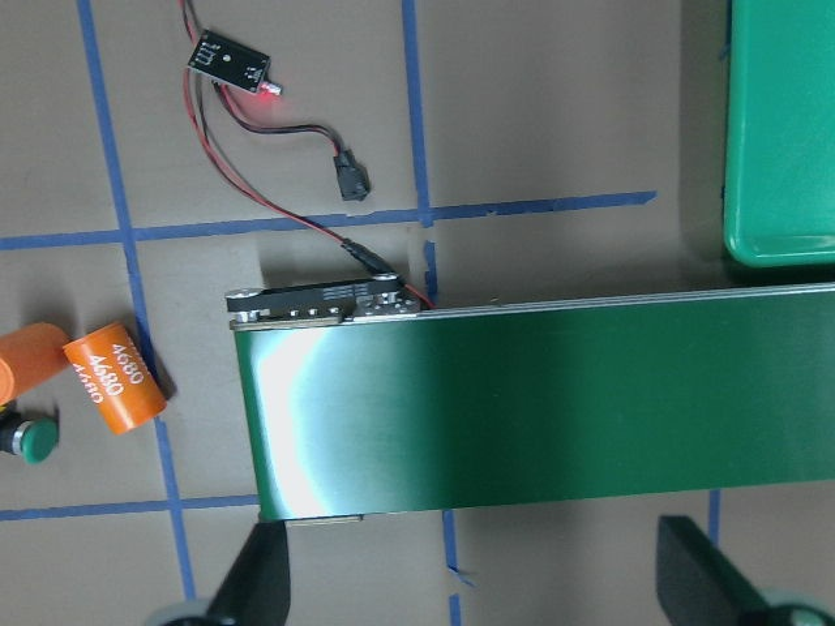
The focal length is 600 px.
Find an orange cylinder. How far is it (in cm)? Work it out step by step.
Location: (106, 359)
Opposite edges: (91, 333), (141, 423)
Apparent size = √((141 − 91)² + (423 − 333)²) = 103 px
Physical size ≈ 7.9 cm
Depth = focal length × physical size ÷ apparent size = 600 × 7.9 ÷ 103 = 46.0 cm
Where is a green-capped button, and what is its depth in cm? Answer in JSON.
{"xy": [39, 440], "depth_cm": 49.8}
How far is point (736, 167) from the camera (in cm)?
45.8
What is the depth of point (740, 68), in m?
0.442
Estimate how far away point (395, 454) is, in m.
0.450
